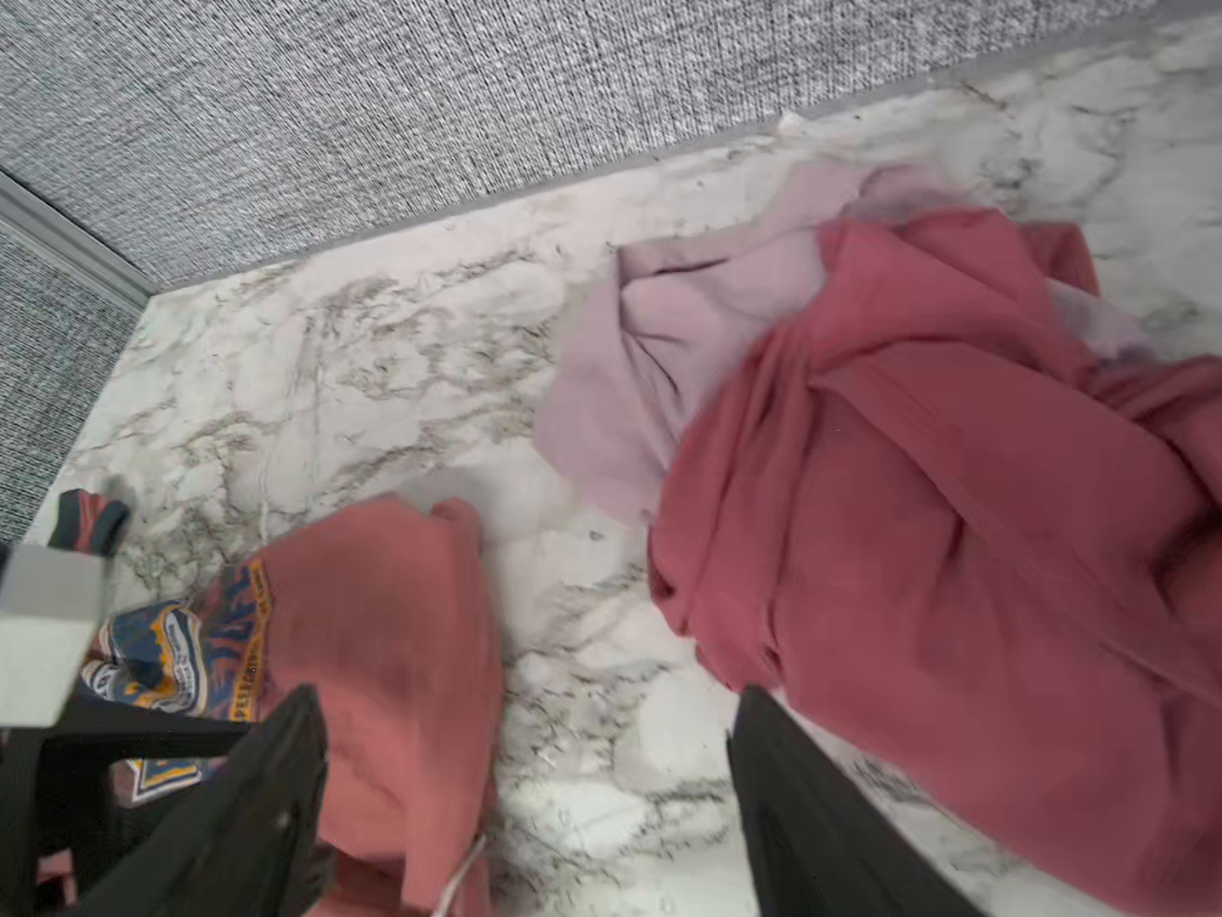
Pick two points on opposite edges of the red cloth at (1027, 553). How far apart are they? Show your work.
Physical span ≈ 15.9 cm
Edge pixels: (903, 767), (1136, 367)
Span in the image = √((1136 − 903)² + (767 − 367)²) = 463 px
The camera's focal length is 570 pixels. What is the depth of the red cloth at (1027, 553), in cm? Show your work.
Depth = focal length × physical span ÷ span in the image = 570 × 15.9 ÷ 463 = 19.6 cm
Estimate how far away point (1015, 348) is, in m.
0.207
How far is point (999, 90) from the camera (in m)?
0.343
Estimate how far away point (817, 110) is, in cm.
40.3
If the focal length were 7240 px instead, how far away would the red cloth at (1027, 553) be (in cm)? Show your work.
Depth = focal length × physical span ÷ span in the image = 7240 × 15.9 ÷ 463 = 248.6 cm
